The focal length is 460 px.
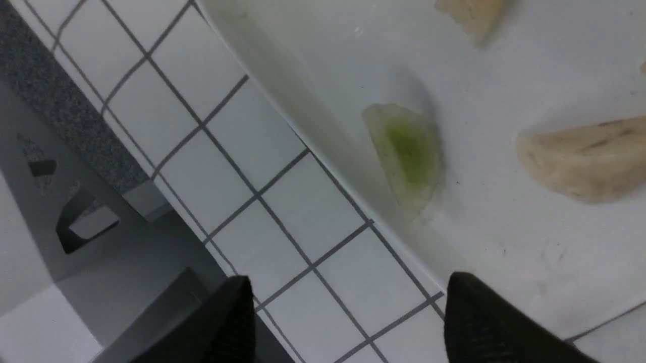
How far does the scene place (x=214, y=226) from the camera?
0.252 metres

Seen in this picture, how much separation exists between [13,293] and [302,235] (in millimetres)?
337

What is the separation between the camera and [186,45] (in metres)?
0.236

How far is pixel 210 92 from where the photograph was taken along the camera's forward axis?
0.238 metres

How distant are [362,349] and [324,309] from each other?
2.8cm

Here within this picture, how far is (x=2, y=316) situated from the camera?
0.444m

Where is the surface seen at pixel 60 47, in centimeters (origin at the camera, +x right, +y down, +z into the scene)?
(-15.7, -8.2, 26.4)

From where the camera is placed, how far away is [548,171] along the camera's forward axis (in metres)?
0.178

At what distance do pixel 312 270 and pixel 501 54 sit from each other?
135mm

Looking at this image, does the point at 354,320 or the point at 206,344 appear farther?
the point at 354,320

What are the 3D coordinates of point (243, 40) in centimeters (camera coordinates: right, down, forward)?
(-4.1, -6.9, 21.1)

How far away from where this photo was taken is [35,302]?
1.418 ft

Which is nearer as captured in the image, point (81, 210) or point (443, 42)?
point (443, 42)

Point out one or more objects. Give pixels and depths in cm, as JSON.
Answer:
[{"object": "plate", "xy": [504, 76], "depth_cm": 18.9}, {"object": "green dumpling", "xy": [406, 154], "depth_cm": 20.8}]

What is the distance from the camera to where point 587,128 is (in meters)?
0.174

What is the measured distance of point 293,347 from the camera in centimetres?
25.2

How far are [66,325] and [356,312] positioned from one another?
32.8cm
